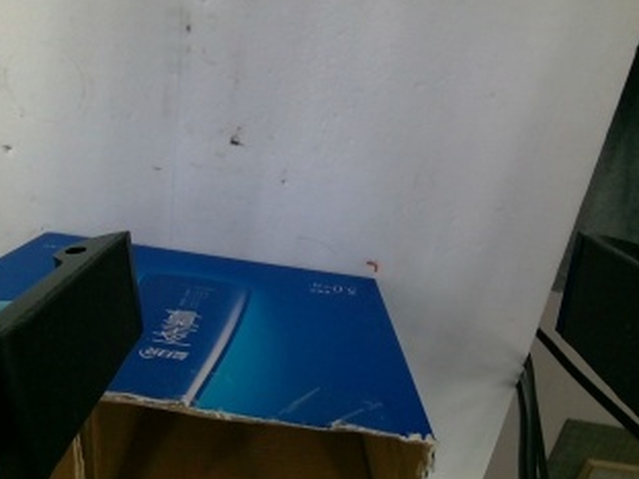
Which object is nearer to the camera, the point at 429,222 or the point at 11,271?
the point at 11,271

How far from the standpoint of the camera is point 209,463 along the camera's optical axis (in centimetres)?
27.2

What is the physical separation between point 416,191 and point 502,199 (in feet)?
0.212

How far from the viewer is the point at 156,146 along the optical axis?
30.1 cm

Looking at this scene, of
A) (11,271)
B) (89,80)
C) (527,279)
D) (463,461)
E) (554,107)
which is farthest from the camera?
(463,461)

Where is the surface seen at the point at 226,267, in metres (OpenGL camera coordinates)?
(-0.066, -0.019, -0.314)

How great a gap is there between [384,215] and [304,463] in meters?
0.176

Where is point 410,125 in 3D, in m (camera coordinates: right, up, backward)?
(0.062, 0.078, -0.306)

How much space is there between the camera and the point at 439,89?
0.299 meters

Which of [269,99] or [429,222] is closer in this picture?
[269,99]

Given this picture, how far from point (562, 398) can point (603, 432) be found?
0.603ft

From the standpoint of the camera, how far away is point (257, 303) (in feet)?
0.883

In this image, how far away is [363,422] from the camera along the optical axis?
18.9 centimetres

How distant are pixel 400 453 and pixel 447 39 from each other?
25.0 cm

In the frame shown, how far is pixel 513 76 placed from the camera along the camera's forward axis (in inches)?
11.78

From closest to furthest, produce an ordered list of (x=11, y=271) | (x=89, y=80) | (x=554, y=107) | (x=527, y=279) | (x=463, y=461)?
(x=11, y=271) < (x=89, y=80) < (x=554, y=107) < (x=527, y=279) < (x=463, y=461)

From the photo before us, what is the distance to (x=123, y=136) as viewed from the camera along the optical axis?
297 millimetres

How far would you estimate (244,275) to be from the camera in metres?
0.305

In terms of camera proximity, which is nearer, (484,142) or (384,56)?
(384,56)

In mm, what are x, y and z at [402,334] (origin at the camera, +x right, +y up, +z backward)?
(67, -77, -361)

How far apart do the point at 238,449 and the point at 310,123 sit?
220 millimetres

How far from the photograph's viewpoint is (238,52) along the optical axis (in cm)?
28.4

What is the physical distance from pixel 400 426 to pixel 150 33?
26.8 cm
